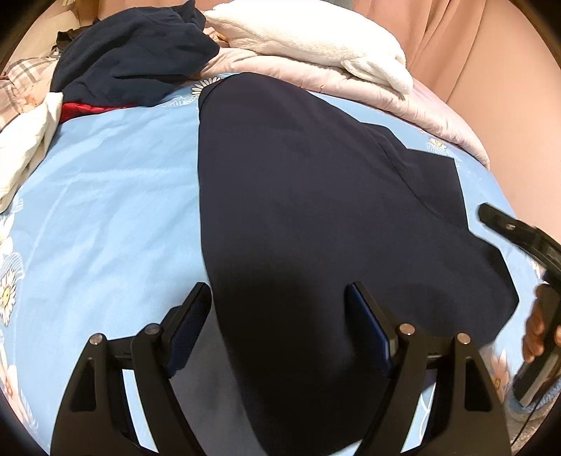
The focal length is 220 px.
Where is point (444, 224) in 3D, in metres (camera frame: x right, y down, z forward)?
(0.141, -0.007, 0.148)

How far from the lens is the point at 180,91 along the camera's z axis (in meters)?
0.304

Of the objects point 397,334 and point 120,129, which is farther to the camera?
point 120,129

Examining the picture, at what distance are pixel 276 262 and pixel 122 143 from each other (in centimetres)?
25.3

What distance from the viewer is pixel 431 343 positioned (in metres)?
0.062

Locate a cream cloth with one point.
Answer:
(27, 140)

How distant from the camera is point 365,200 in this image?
150 mm

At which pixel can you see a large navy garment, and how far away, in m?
[315,193], 0.143 m

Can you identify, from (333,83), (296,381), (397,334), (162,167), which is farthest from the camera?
(333,83)

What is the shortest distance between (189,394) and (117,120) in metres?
0.358

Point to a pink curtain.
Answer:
[473, 52]

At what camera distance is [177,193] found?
18.3 cm

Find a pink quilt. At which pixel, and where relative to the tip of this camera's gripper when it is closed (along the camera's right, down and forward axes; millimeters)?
(384,91), offset (250, -373, 267)

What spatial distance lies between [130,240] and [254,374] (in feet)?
0.453

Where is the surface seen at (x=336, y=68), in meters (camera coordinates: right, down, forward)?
(0.130, -0.373, 0.383)

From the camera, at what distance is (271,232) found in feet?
0.417

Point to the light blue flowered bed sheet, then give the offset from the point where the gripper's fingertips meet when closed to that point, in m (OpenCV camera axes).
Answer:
(116, 193), offset (-0.161, -0.074, 0.040)

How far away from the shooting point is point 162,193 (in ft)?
0.592

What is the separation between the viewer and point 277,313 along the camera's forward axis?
0.353 ft

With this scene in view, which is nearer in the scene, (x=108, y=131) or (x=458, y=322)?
(x=458, y=322)

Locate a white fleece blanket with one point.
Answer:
(309,38)

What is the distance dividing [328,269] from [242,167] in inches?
3.47

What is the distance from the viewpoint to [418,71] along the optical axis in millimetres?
808
